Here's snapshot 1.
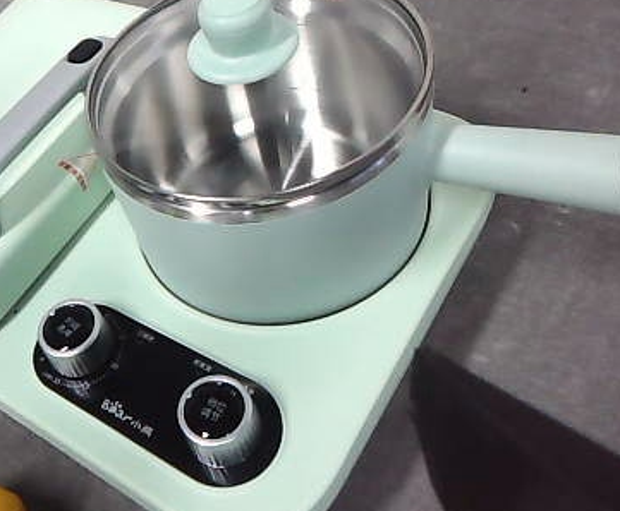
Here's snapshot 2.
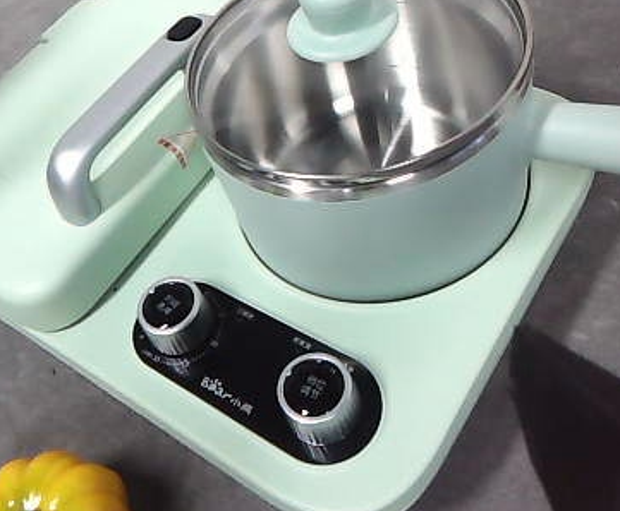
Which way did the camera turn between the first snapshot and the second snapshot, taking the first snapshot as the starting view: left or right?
Left
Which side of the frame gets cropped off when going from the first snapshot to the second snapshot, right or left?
Right
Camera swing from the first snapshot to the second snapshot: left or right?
Left
